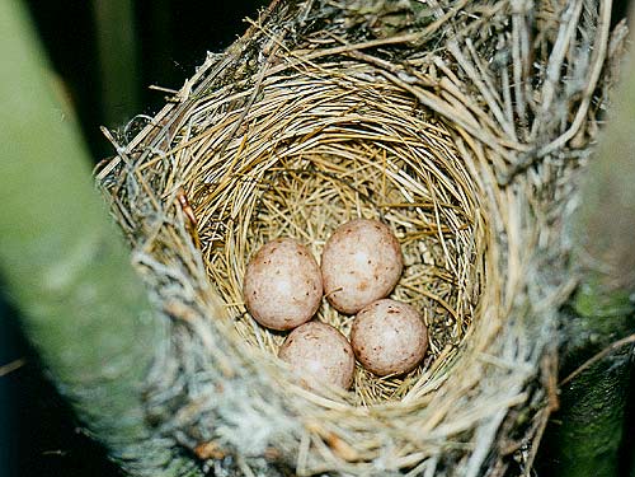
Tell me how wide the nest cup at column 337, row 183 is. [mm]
Maybe 63 mm.
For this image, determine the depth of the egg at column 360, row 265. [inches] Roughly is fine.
It's about 9 in away.
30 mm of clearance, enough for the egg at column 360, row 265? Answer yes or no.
Yes.
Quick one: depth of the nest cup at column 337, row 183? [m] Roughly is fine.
Around 0.25 m.
